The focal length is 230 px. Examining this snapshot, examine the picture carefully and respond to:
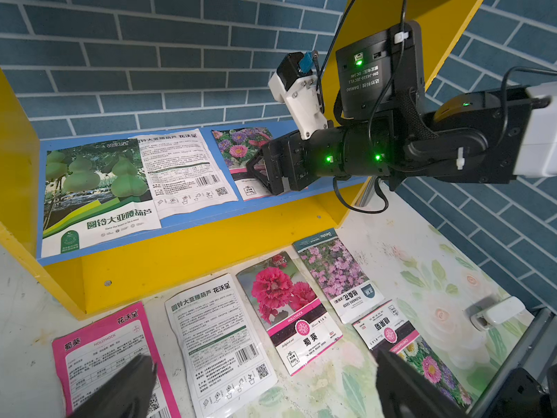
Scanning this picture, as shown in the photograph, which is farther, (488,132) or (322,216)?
(322,216)

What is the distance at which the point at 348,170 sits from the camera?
274 mm

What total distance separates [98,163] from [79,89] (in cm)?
22.6

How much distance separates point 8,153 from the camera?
0.747 feet

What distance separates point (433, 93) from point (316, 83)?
0.487 m

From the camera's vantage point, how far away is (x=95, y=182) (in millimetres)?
287

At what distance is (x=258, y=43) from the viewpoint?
1.878 ft

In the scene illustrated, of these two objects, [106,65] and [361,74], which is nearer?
[361,74]

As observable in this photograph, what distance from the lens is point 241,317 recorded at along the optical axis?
0.366 m

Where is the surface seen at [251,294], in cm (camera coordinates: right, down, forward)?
(-4.9, 14.0, 39.6)

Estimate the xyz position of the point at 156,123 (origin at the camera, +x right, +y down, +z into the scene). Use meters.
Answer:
(-0.292, -0.189, 0.549)

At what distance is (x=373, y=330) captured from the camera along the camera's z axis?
1.340ft

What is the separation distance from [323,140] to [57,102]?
1.592 feet

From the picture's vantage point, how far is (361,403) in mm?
334

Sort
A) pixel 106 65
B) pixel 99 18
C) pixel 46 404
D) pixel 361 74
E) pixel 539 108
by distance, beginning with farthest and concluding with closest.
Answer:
pixel 106 65 → pixel 99 18 → pixel 46 404 → pixel 361 74 → pixel 539 108

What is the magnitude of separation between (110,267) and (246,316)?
23.4cm

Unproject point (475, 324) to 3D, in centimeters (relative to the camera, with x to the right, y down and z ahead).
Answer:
(38.4, 21.2, 47.1)

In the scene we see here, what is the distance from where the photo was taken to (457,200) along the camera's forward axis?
0.651 metres

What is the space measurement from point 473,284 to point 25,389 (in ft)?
2.649

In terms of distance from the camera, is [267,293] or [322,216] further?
[322,216]

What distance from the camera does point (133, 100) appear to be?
1.612 ft

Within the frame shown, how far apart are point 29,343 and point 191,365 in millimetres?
214

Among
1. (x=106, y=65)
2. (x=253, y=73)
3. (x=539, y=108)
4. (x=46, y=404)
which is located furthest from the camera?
(x=253, y=73)
